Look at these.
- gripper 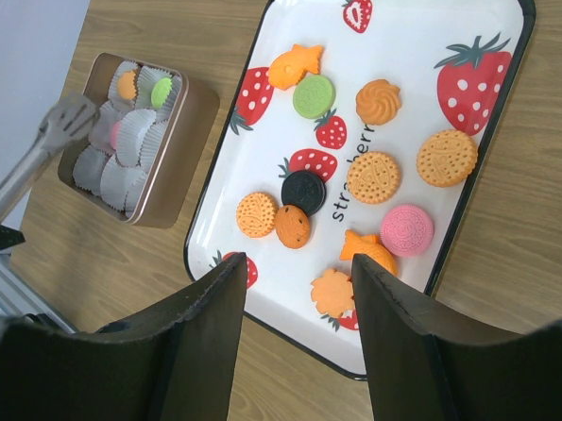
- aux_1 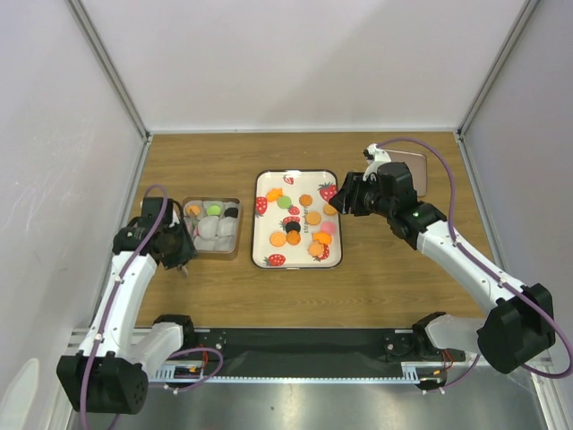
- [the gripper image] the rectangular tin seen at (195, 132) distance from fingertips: 32.2 cm
